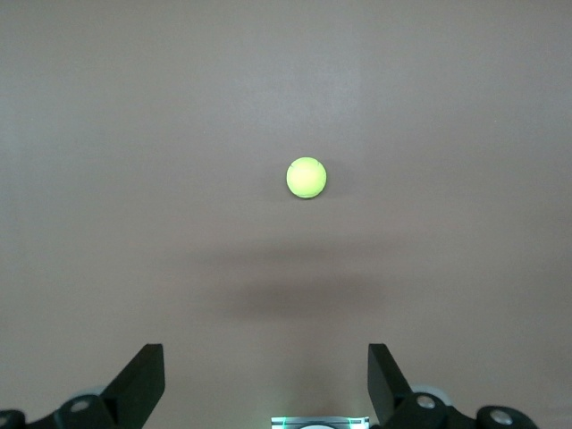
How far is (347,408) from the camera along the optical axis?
0.65 m

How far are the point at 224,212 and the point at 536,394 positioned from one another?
0.66 m

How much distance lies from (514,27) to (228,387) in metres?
0.79

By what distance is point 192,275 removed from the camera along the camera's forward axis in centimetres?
62.2

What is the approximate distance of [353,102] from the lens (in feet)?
1.87

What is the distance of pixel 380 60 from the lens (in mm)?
557

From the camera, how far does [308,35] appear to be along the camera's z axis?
55.5 cm

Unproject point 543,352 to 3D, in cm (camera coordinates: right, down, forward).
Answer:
(46.1, 24.2, 62.0)

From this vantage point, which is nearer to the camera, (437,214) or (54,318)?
(437,214)

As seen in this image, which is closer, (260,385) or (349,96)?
(349,96)

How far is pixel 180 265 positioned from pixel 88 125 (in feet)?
0.95

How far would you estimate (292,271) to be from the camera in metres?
0.61

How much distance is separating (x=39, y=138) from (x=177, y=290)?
35.6 centimetres

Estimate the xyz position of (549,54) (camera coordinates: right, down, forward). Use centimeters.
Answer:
(41.3, -25.9, 54.5)

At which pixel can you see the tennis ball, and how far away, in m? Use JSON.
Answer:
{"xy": [307, 177], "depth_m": 0.558}

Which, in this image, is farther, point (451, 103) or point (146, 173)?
point (146, 173)

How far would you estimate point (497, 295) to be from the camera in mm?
608

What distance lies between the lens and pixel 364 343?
0.63 m
